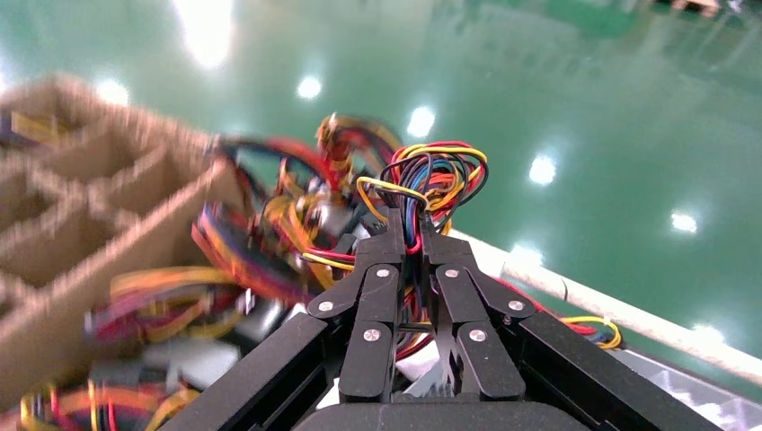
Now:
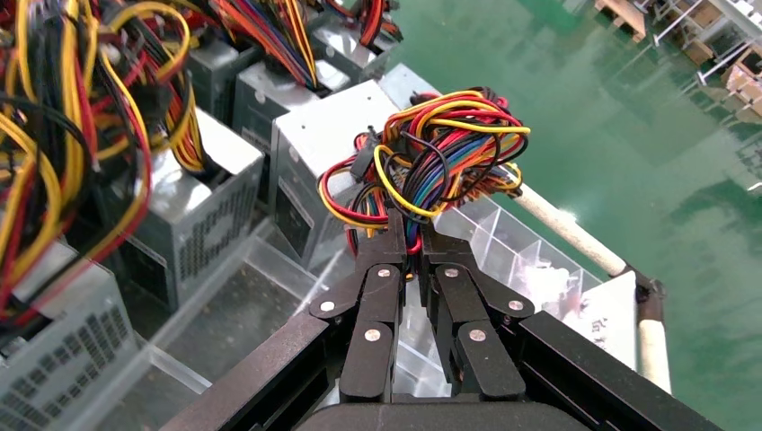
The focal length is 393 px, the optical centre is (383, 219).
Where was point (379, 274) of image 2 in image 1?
on the gripper
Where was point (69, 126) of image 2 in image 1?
moved
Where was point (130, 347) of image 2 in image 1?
out of view
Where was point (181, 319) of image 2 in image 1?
out of view
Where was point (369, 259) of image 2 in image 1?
on the gripper
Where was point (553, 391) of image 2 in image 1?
on the gripper
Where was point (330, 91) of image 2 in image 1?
hidden
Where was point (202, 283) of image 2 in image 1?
out of view
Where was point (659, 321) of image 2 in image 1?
out of view
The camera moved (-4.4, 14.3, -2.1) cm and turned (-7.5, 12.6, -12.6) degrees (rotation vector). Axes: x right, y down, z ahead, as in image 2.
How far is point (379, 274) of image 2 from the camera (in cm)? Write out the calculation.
In image 1: it moves with the camera, so can't triangulate
Estimated depth ≈ 11.6 cm
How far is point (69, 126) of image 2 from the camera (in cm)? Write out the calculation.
In image 1: it moved, so can't triangulate
Estimated depth ≈ 13.5 cm
